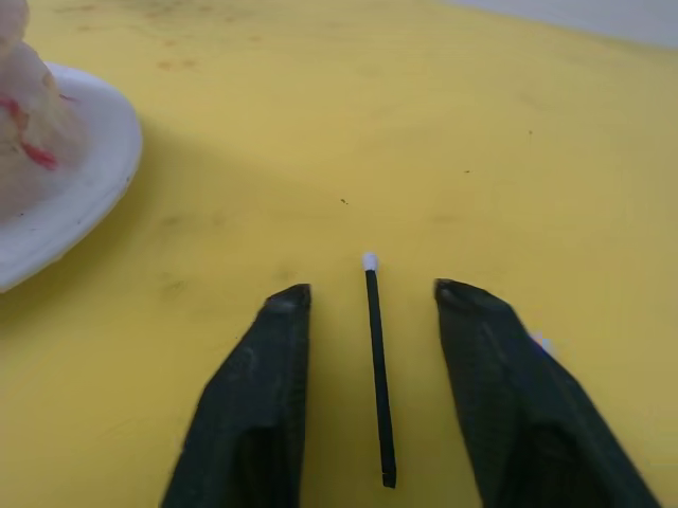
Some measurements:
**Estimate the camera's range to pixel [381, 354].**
9.6 cm

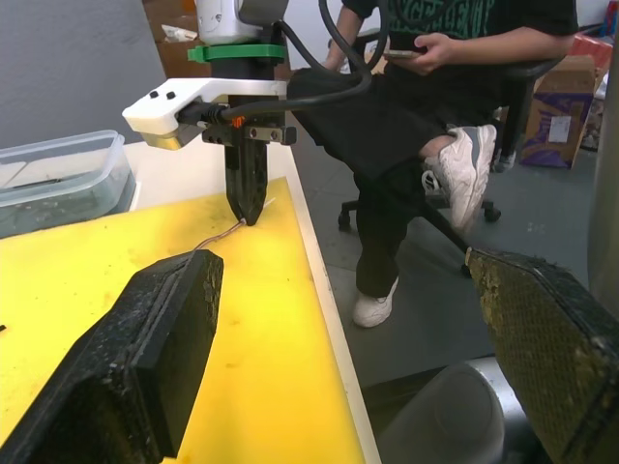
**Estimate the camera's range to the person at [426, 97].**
92.7 cm

